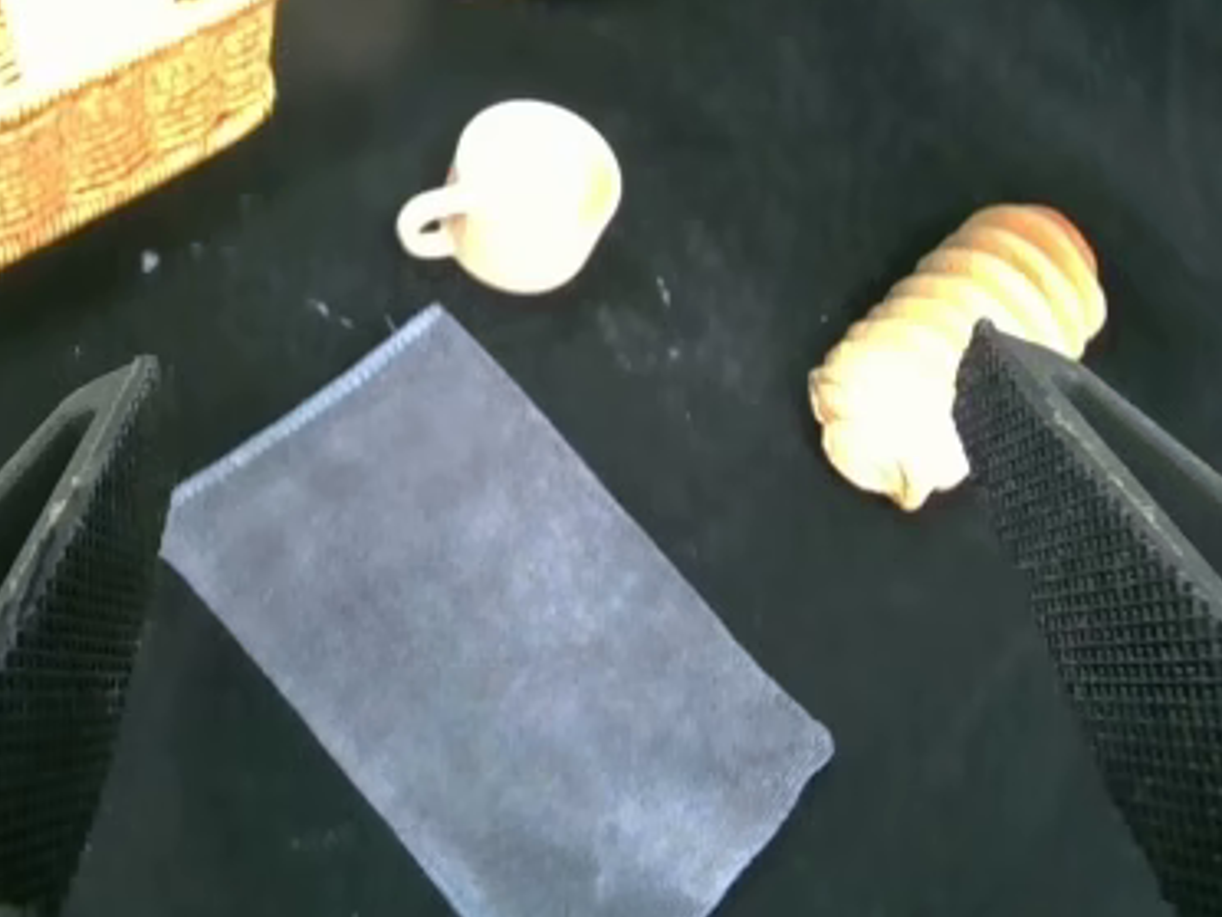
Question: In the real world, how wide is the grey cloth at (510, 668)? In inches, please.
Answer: Probably around 4.4 in.

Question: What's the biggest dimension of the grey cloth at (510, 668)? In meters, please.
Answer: It comes to about 0.179 m.

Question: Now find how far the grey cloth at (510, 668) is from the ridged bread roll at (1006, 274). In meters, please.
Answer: It comes to 0.232 m.

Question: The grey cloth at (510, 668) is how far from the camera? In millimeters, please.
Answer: I'd say 293 mm.

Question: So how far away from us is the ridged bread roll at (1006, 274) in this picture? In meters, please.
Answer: That's 0.378 m.

